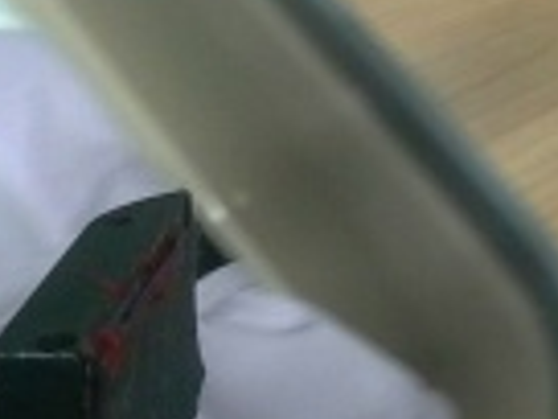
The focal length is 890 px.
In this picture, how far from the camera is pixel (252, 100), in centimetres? 20.4
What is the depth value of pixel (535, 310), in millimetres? 152
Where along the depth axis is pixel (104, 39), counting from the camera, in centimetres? 25.2
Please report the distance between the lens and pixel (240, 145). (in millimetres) 218
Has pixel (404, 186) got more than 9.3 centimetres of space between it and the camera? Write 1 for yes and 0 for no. 1
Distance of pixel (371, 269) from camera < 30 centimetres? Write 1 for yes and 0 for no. 1
